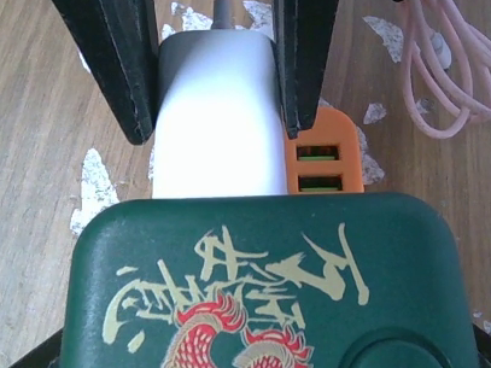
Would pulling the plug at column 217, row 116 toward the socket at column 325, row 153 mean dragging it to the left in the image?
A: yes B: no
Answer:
B
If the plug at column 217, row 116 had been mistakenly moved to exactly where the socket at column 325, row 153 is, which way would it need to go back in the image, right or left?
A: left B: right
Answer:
A
